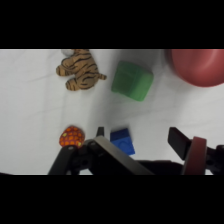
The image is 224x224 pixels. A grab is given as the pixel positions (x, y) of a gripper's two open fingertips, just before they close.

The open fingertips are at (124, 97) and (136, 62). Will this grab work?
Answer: Yes

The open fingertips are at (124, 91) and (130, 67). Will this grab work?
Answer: No

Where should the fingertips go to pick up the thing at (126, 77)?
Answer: [[128, 99], [138, 64]]

